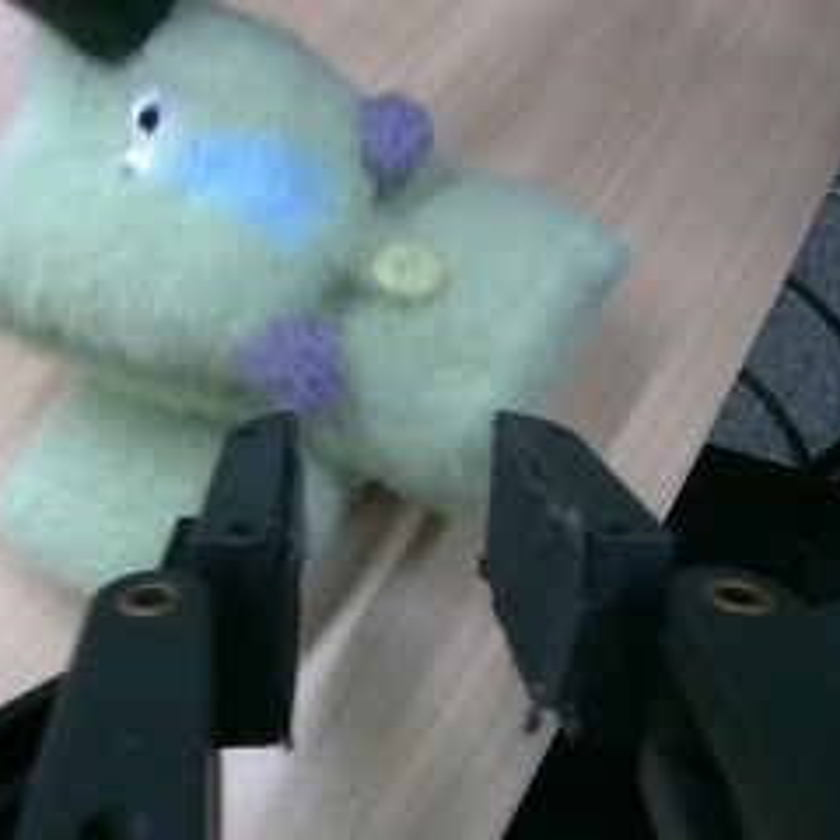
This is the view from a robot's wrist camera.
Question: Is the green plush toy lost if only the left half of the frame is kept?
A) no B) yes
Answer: A

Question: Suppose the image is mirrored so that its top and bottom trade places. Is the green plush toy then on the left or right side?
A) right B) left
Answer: B

